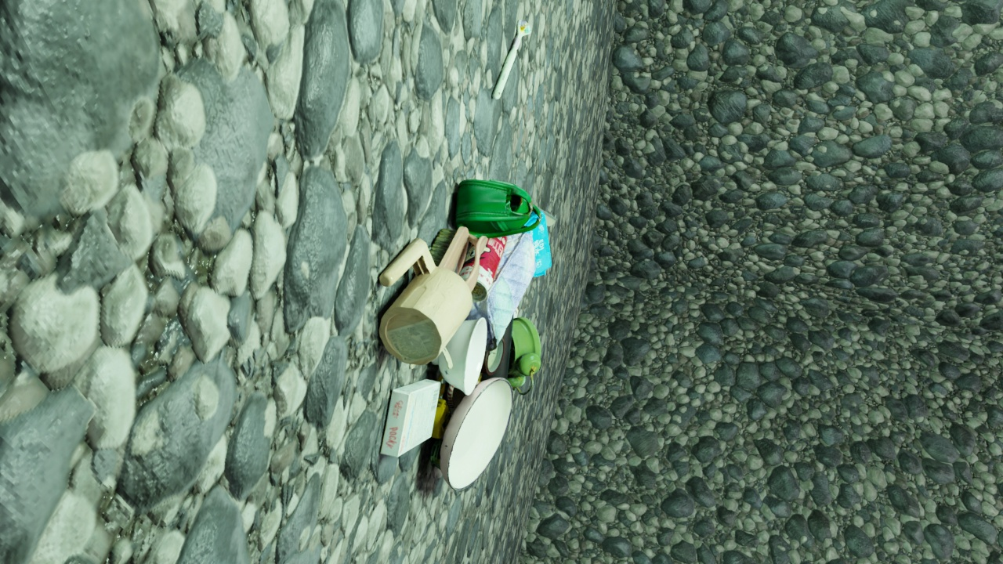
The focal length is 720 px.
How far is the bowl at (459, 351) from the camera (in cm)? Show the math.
Edge pixels: (486, 322), (443, 379)
Real size parallel to the image plane ≈ 10.8 cm
Apparent size = sqrt((486 - 443)^2 + (379 - 322)^2) = 71 px
Distance = focal length * real size / apparent size = 720 * 10.8 / 71 = 109.5 cm
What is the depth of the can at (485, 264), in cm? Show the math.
Edge pixels: (496, 237), (475, 302)
Real size parallel to the image plane ≈ 10.7 cm
Apparent size = sqrt((496 - 475)^2 + (302 - 237)^2) = 68 px
Distance = focal length * real size / apparent size = 720 * 10.7 / 68 = 113.3 cm
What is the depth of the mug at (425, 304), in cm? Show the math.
Edge pixels: (421, 238), (421, 364)
Real size parallel to the image plane ≈ 15.1 cm
Apparent size = 364 - 238 = 126 px
Distance = focal length * real size / apparent size = 720 * 15.1 / 126 = 86.3 cm
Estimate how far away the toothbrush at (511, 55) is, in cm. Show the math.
Edge pixels: (526, 22), (497, 100)
Real size parallel to the image plane ≈ 13.9 cm
Apparent size = sqrt((526 - 497)^2 + (100 - 22)^2) = 83 px
Distance = focal length * real size / apparent size = 720 * 13.9 / 83 = 120.6 cm
